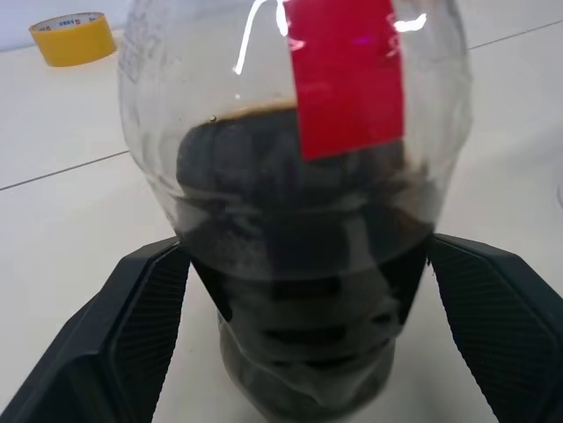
Which one is more distant from the lens: the spot at pixel (x=159, y=363) or the spot at pixel (x=42, y=27)?
=> The spot at pixel (x=42, y=27).
Measure how far the spot at pixel (x=164, y=264) and the spot at pixel (x=166, y=346) are from each other. In cm, please.
=> 1.8 centimeters.
Guess how far the spot at pixel (x=164, y=264) is from the lens. In cm, please.
=> 7.8 centimeters.
Range to the spot at pixel (x=166, y=346)? In cm, please.
=> 7.7 centimeters.
From the camera, how far is the spot at pixel (x=164, y=307)? In cm, please.
=> 7.7 centimeters.
How far away does the spot at pixel (x=452, y=264) sit from the point where this was shot? In cm, please.
=> 8.7 centimeters.
What distance is the spot at pixel (x=493, y=305) from the camera at? In cm, please.
=> 7.2 centimeters.
